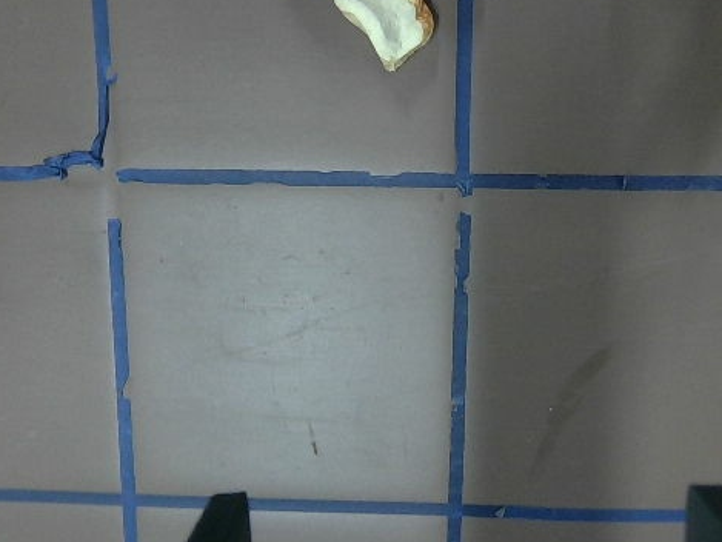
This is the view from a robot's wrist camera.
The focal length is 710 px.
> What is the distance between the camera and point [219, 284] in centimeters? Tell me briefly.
It's about 50.5 cm away.
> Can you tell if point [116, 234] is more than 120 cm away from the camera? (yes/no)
No.
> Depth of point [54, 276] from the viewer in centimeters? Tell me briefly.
Depth: 51.5 cm.
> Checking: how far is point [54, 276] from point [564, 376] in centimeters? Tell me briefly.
My estimate is 36.4 cm.
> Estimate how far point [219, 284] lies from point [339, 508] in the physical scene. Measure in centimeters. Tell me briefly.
Straight line: 18.7 cm.
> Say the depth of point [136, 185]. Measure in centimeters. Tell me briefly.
About 49.6 cm.
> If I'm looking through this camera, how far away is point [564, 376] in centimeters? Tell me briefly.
The camera is 49.5 cm from point [564, 376].
